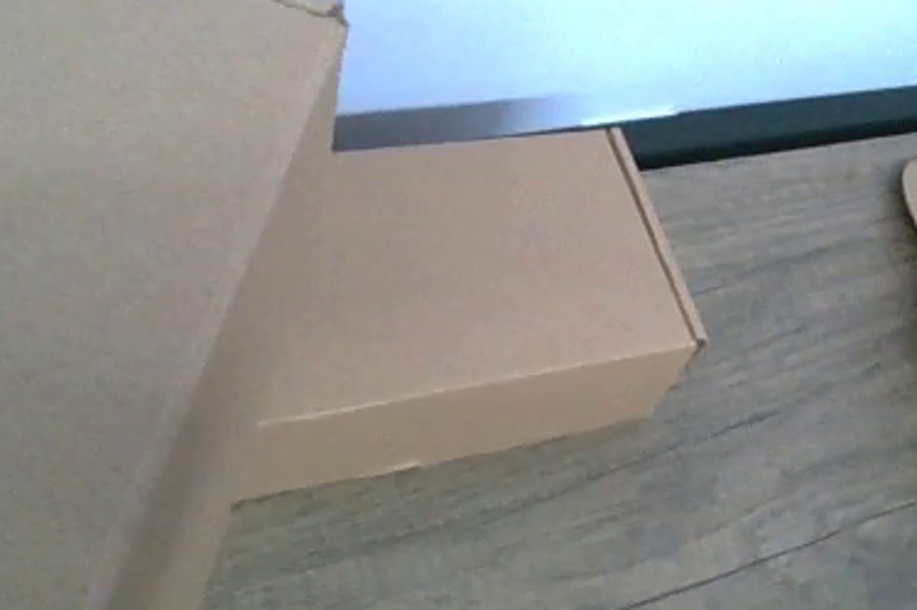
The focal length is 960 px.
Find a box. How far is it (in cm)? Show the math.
Location: (491, 297)
Endpoints: (427, 148), (481, 452)
Apparent size = sqrt((481 - 427)**2 + (452 - 148)**2) = 309 px
True size ~ 10.4 cm
Depth = focal length * true size / apparent size = 960 * 10.4 / 309 = 32.3 cm
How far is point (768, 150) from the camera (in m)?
0.448
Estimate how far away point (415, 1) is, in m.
0.321
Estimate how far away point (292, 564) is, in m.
0.301
